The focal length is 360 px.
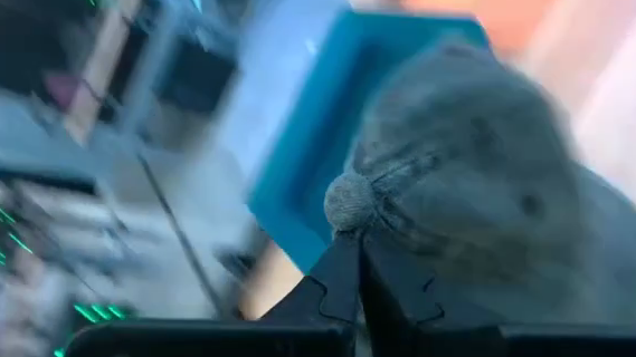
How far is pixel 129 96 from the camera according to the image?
9.493 feet

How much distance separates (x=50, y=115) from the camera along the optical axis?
109.03 inches

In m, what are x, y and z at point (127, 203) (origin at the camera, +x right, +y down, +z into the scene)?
(-1.962, 0.261, 3.683)

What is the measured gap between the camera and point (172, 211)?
9.494ft

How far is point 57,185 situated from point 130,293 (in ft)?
3.929

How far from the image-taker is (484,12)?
1.131 feet

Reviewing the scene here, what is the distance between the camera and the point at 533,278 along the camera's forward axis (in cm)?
11.9

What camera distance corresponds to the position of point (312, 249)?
0.366 meters

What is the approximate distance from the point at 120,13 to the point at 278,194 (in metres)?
2.833

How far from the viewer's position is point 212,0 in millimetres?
2853

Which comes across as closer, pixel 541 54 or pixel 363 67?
pixel 541 54

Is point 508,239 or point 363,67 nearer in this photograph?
point 508,239

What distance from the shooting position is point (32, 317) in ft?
8.965

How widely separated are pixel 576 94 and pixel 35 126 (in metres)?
3.485

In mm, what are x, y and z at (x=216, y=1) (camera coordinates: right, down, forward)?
(-809, -1404, 2869)

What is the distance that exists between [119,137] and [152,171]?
1.620ft

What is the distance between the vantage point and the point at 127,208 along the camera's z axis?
12.063 feet

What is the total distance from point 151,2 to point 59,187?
6.119 feet

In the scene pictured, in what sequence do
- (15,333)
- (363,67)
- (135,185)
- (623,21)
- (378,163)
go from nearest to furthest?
(378,163), (623,21), (363,67), (15,333), (135,185)

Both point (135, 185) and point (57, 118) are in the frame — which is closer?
point (57, 118)

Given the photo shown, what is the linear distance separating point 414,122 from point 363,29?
0.314 meters

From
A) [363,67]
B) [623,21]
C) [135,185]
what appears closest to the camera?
[623,21]

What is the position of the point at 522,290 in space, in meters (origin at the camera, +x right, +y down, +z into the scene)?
(0.067, 0.037, 0.117)
